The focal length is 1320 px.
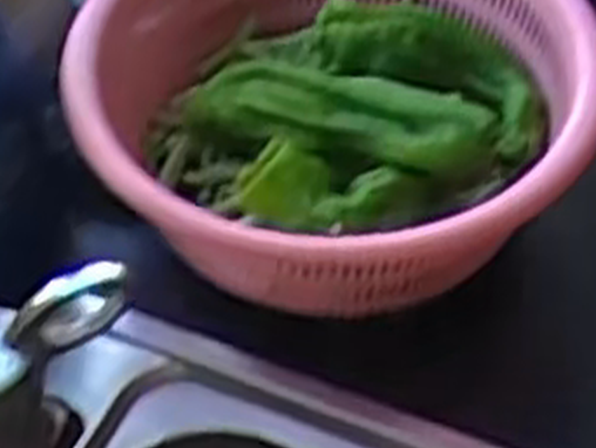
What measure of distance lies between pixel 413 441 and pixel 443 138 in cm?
14.7

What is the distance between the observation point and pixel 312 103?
0.620 m

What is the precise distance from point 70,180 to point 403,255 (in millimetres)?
211

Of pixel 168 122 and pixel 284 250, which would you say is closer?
pixel 284 250

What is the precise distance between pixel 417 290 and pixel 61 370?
180 millimetres

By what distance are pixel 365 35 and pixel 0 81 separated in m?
0.180

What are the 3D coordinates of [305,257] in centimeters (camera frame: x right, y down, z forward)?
(0.3, 1.4, 57.9)

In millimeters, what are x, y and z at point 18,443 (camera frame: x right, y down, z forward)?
(-126, 99, 597)

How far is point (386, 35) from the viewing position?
66.7 centimetres

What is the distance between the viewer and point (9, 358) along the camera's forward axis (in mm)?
561

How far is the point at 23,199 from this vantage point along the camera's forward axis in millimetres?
695

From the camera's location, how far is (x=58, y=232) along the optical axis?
28.53 inches

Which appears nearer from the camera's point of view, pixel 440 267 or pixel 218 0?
pixel 440 267

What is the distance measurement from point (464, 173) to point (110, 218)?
0.700 ft

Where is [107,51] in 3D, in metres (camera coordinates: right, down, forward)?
(-0.110, -0.099, 0.774)

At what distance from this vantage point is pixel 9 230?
700mm

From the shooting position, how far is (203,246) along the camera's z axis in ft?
1.980

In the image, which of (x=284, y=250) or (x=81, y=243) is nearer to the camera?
(x=284, y=250)

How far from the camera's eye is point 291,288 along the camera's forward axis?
612mm

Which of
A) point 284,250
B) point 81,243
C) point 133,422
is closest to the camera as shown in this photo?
point 284,250

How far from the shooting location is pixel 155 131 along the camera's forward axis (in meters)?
0.718

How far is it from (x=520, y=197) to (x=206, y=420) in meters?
0.192

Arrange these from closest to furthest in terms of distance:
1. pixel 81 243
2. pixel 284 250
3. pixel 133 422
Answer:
1. pixel 284 250
2. pixel 133 422
3. pixel 81 243
